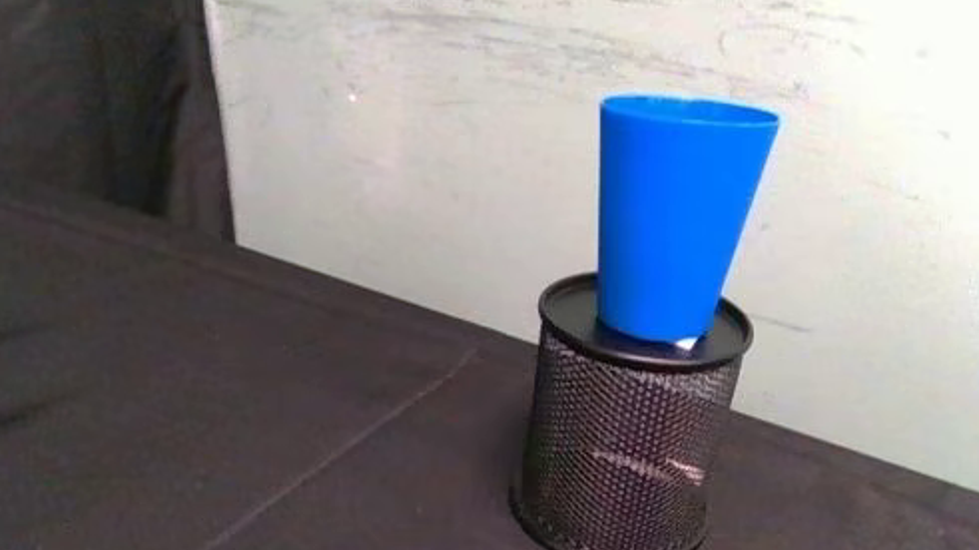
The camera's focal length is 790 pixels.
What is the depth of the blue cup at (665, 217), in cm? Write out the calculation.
Actual size ≈ 5.1 cm
Edges: (599, 204), (742, 233)
Size in the image = √((742 − 599)² + (233 − 204)²) = 146 px
Distance = focal length × actual size / size in the image = 790 × 5.1 / 146 = 27.6 cm
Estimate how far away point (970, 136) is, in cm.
55.2
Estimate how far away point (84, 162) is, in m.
0.86
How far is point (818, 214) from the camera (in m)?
0.63
